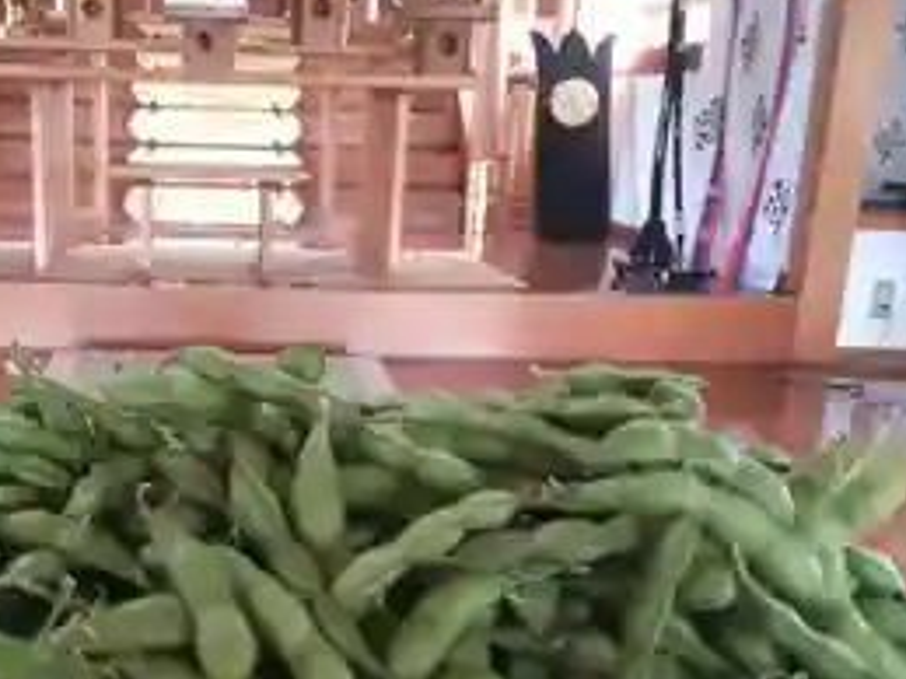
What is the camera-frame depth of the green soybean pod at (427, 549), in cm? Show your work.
Edges: (334, 599), (510, 492)
True size parallel to the image plane: about 7.6 cm
Apparent size = sqrt((510 - 334)^2 + (599 - 492)^2) = 206 px
Focal length: about 1450 px
Distance from the camera = focal length * true size / apparent size = 1450 * 7.6 / 206 = 53.5 cm
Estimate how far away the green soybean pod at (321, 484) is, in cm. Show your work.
Edges: (318, 409), (338, 541)
True size parallel to the image plane: about 5.2 cm
Apparent size = sqrt((338 - 318)^2 + (541 - 409)^2) = 134 px
Distance from the camera = focal length * true size / apparent size = 1450 * 5.2 / 134 = 56.3 cm
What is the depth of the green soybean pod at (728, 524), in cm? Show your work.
Edges: (574, 487), (832, 594)
True size parallel to the image plane: about 10.5 cm
Apparent size = sqrt((832 - 574)^2 + (594 - 487)^2) = 279 px
Distance from the camera = focal length * true size / apparent size = 1450 * 10.5 / 279 = 54.6 cm
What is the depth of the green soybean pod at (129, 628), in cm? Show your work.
Edges: (81, 632), (189, 620)
True size parallel to the image plane: about 3.9 cm
Apparent size = sqrt((189 - 81)^2 + (632 - 620)^2) = 109 px
Distance from the camera = focal length * true size / apparent size = 1450 * 3.9 / 109 = 51.9 cm
